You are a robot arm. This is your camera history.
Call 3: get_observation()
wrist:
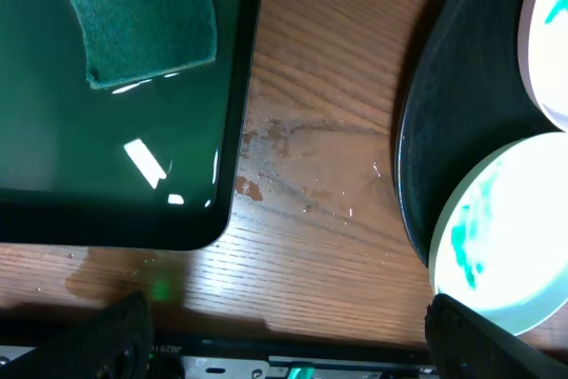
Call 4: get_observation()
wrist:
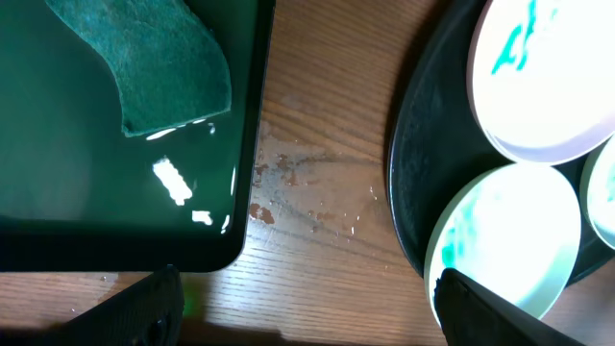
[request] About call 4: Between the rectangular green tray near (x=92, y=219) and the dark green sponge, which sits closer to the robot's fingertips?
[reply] the dark green sponge
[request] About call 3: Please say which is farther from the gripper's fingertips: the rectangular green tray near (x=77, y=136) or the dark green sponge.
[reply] the rectangular green tray
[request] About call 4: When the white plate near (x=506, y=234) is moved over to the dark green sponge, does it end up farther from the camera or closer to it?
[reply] closer
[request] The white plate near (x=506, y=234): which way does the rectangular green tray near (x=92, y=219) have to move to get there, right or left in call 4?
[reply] right
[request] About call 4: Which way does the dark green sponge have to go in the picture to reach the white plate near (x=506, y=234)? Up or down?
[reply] down
